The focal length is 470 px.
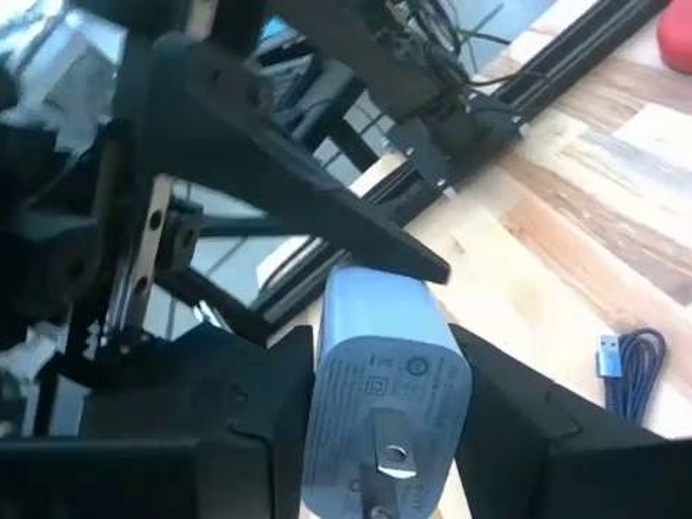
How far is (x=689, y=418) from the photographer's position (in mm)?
280

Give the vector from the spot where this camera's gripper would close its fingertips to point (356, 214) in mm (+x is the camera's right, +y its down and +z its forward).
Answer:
(-5, -30, 1)

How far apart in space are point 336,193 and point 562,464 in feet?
0.239

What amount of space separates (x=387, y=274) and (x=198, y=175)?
50mm

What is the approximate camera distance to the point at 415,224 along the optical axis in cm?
56.1

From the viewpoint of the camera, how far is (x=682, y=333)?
1.019ft

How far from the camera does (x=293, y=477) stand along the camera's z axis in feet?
0.262

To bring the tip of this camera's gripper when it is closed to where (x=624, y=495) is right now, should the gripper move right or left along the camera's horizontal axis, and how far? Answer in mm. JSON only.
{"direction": "right", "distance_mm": 21}

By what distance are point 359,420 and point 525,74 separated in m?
0.580

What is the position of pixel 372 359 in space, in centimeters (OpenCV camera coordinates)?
(0.5, 1.7, 8.2)

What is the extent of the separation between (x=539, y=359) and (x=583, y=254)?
0.323 ft

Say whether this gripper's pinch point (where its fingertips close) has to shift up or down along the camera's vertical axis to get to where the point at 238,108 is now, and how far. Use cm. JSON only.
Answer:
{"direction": "up", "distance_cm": 5.7}

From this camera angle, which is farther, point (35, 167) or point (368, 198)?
point (368, 198)

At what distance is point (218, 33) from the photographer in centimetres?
13.9

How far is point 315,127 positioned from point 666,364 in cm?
64.2

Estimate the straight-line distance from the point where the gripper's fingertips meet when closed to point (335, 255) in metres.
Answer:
0.478

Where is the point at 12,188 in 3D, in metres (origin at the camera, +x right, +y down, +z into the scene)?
(-0.077, -0.016, 0.105)

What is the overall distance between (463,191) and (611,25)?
23.8 centimetres

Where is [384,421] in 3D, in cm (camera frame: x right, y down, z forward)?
(0.7, 2.8, 8.1)

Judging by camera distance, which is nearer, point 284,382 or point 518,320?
point 284,382

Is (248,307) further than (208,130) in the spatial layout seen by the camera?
Yes

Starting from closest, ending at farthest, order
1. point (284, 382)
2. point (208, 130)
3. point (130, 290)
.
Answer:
point (284, 382)
point (208, 130)
point (130, 290)

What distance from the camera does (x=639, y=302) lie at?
0.340 metres

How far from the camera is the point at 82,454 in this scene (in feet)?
0.116

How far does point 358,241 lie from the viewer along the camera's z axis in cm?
11.2

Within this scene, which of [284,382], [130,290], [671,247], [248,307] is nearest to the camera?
[284,382]

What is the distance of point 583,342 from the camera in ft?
1.142
